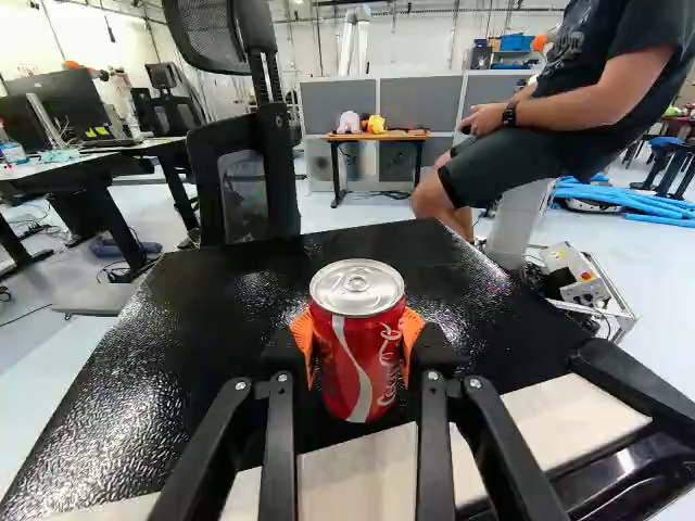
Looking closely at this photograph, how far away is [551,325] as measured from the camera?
25.5 centimetres

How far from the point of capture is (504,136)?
29.27 inches

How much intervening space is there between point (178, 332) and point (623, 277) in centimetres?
239.7

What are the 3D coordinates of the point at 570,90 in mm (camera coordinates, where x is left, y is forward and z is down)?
(-534, 638, -456)

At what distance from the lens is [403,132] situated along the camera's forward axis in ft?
8.353

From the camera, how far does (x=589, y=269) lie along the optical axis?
98.8cm

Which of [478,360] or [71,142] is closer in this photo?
[478,360]

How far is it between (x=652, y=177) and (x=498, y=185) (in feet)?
11.391

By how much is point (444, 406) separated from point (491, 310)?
7.58 inches

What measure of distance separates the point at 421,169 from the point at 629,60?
253.2 cm

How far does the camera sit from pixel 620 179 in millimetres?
3373

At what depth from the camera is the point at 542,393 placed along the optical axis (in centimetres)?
19.7

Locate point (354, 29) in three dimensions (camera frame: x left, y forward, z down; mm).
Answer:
(44, 2653, -2505)

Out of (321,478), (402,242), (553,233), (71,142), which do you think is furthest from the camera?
(553,233)

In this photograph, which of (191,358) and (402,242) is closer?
(191,358)

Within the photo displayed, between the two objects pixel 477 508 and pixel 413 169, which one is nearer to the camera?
pixel 477 508

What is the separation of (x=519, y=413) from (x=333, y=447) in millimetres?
133

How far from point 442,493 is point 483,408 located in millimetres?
41

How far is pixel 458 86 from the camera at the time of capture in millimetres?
2545

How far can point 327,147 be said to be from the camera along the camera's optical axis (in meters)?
2.946

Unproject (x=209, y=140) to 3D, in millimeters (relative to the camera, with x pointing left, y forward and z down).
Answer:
(269, 463, -235)

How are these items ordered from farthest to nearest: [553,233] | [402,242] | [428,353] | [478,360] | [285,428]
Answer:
1. [553,233]
2. [402,242]
3. [478,360]
4. [428,353]
5. [285,428]

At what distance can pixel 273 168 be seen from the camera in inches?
22.75
